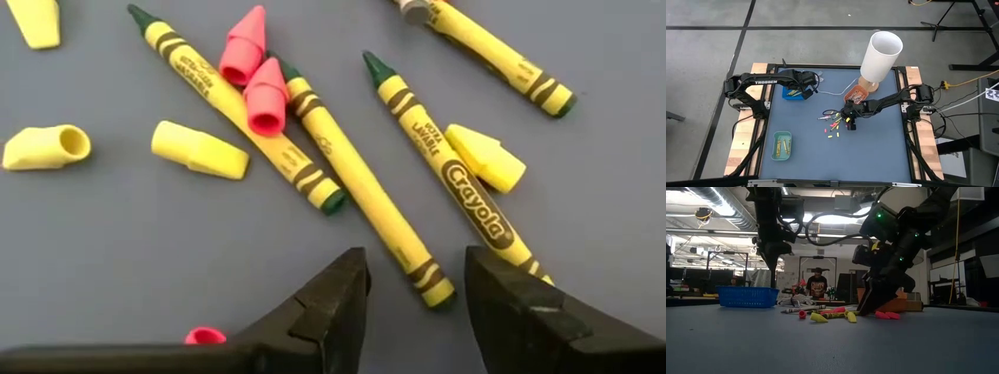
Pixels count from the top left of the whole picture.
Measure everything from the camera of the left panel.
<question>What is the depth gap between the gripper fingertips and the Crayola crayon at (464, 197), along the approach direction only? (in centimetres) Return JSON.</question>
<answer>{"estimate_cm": 0.8}</answer>
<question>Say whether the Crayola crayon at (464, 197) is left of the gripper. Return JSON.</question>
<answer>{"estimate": false}</answer>
